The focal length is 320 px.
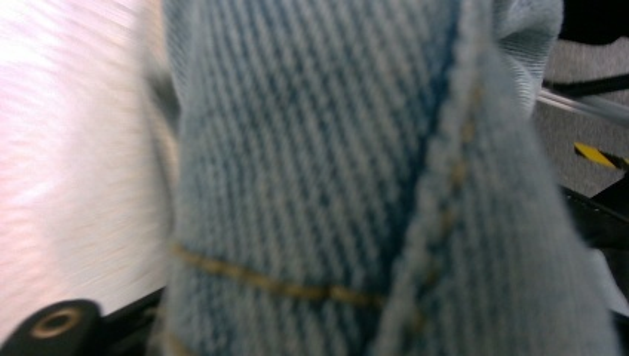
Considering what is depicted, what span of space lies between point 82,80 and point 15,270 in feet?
0.374

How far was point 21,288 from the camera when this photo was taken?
0.162 metres

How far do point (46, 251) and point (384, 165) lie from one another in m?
0.198

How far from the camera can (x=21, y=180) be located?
0.183 m

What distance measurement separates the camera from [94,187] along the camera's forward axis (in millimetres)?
184

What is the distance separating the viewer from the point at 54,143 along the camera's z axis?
19.0 cm

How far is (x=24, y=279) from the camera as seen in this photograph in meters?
0.164

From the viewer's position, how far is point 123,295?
0.543ft

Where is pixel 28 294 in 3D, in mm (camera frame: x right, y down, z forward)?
(-144, 59, 162)

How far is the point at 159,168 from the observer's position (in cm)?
19.4

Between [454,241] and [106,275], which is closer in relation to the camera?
[454,241]

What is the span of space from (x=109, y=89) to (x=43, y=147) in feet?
0.165

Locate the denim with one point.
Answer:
(334, 184)

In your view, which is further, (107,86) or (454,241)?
(107,86)

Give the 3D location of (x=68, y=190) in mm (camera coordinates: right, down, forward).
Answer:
(-140, 7, 182)

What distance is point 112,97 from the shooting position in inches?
7.88

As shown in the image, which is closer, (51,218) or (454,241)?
(454,241)

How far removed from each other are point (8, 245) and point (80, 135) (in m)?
0.069
